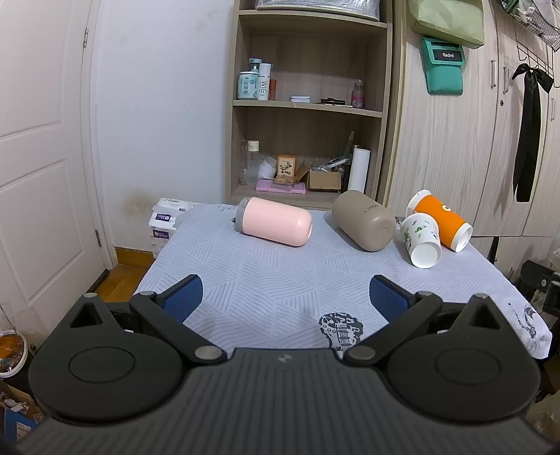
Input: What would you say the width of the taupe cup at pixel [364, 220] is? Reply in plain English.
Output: Close to 2.9 inches.
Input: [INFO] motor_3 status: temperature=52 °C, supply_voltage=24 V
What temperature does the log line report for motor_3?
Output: The log line reports a temperature of 52 °C.
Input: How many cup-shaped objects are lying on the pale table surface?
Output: Four cup-shaped objects.
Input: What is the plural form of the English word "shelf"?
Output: The plural is "shelves".
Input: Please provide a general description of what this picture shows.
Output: The picture shows a black gripper above a pale table on which several cup-shaped objects lie on their sides, with a shelving unit and light-coloured cabinets in the background.
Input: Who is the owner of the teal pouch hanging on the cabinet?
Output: The owner of the teal pouch cannot be determined from the photo.
